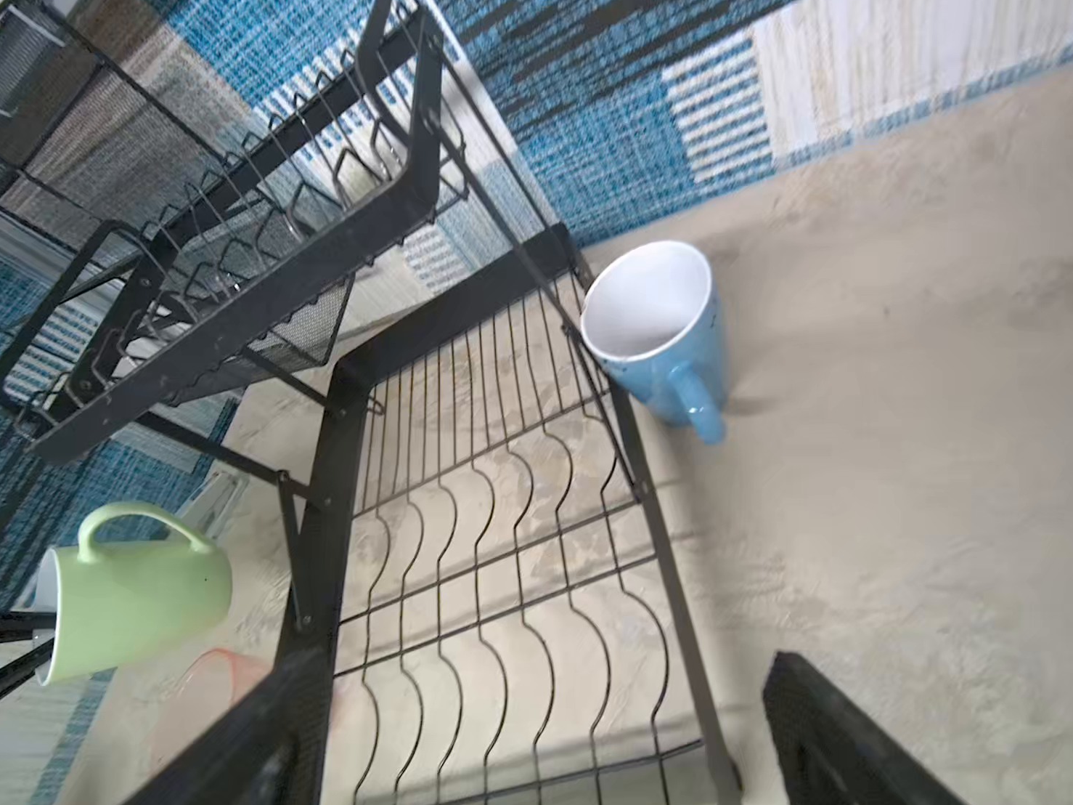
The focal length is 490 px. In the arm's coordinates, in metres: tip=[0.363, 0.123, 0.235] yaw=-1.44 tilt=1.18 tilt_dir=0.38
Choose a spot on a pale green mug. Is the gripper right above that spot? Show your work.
Pale green mug: at (144, 596)
Where the gripper would land: (767, 763)
Error right in the picture ≈ -0.368 m
Error up in the picture ≈ 0.088 m
Picture right, in the arm's axes = (cos(yaw), sin(yaw)) = (cos(-1.44), sin(-1.44)) = (0.130, -0.991)
Picture up, in the arm's axes = (-sin(yaw), cos(yaw)) = (0.991, 0.130)
Move = error right × picture right + error up × picture up = -0.368 × (0.130, -0.991) + 0.088 × (0.991, 0.130) = (0.039, 0.376) m
New position = tip + move = (0.363, 0.123) + (0.039, 0.376) = (0.402, 0.499) m
Distance to move = √(0.039² + 0.376²) = 0.378 m
Lined up (within 0.02 m)? 0.378 ≥ 0.02, so no
